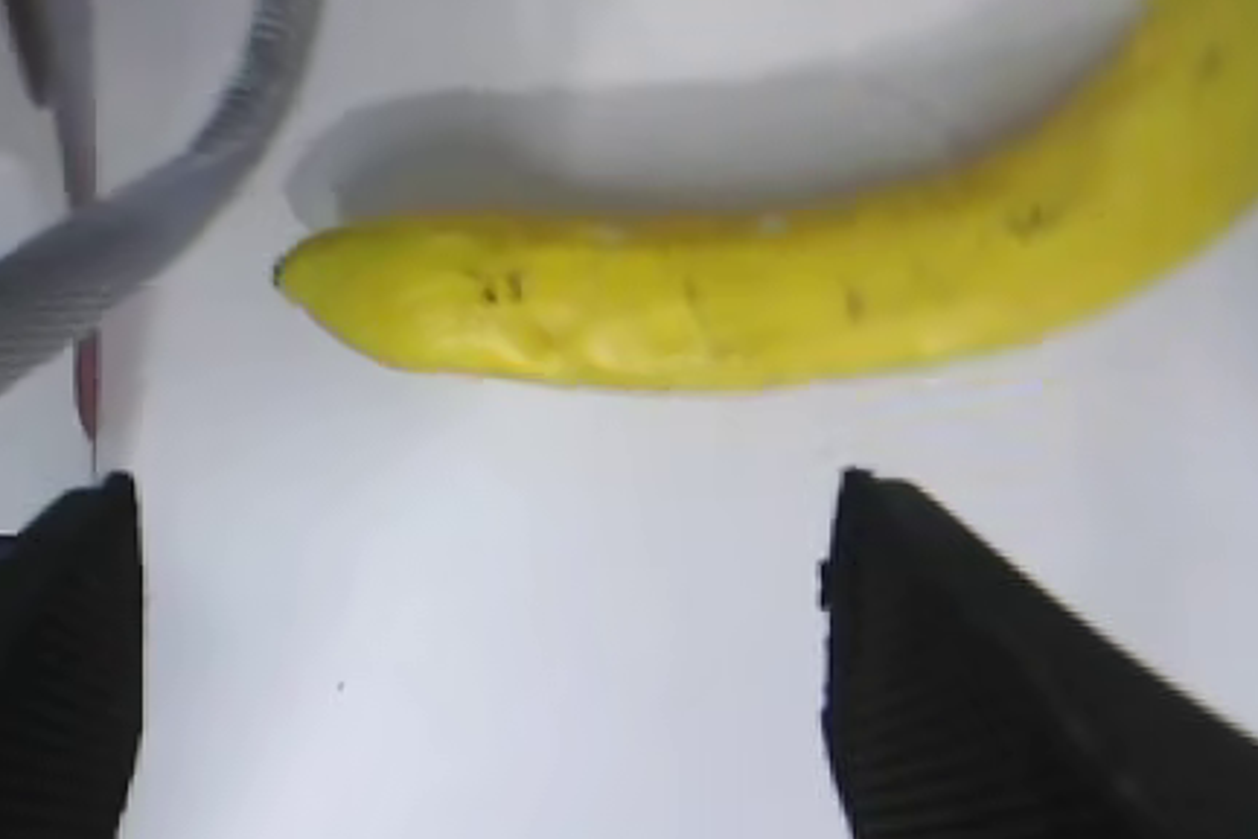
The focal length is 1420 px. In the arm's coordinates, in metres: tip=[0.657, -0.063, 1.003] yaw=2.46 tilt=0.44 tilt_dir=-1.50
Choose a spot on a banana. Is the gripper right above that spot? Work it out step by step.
Banana: at (834, 263)
Going straight down, the gripper lands at: (713, 322)
Gap right in the picture ≈ 0.022 m
Gap up in the picture ≈ 0.011 m
Picture right, in the arm's axes = (cos(yaw), sin(yaw)) = (cos(2.46), sin(2.46)) = (-0.777, 0.630)
Picture up, in the arm's axes = (-sin(yaw), cos(yaw)) = (-0.630, -0.777)
Move = gap right * picture right + gap up * picture up = 0.022 * (-0.777, 0.630) + 0.011 * (-0.630, -0.777) = (-0.024, 0.005) m
Target = tip + move = (0.657, -0.063) + (-0.024, 0.005) = (0.633, -0.058) m
Length of the move = sqrt((-0.024)^2 + 0.005^2) = 0.025 m
Lined up (within 0.02 m)? 0.025 >= 0.02, so no
